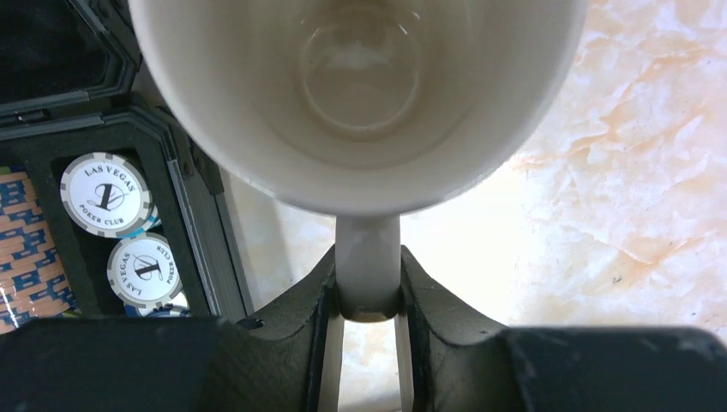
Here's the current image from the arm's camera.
Question: Tell me the gap between the fingertips and the handle at 367,235. Use m.
Answer: I'd put it at 0.043 m.

